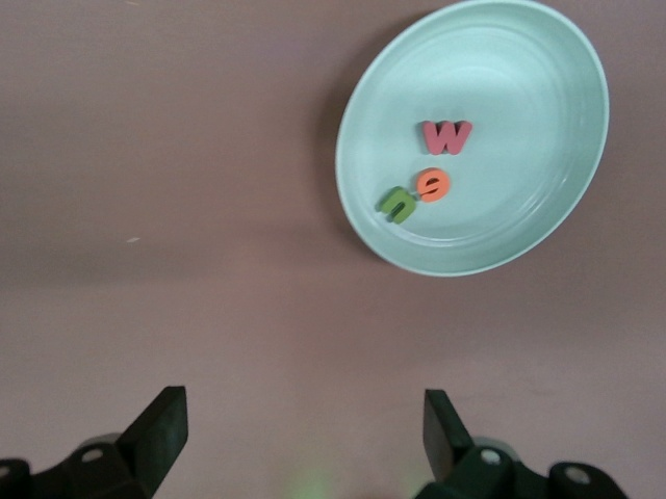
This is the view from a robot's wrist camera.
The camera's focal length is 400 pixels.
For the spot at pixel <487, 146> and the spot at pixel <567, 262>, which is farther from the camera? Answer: The spot at pixel <567, 262>.
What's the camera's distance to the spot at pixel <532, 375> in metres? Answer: 0.44 metres.
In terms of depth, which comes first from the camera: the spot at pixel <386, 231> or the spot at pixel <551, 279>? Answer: The spot at pixel <386, 231>.
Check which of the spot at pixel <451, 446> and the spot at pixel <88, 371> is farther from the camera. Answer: The spot at pixel <88, 371>.
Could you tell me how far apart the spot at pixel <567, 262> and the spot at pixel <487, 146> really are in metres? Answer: 0.15 metres.
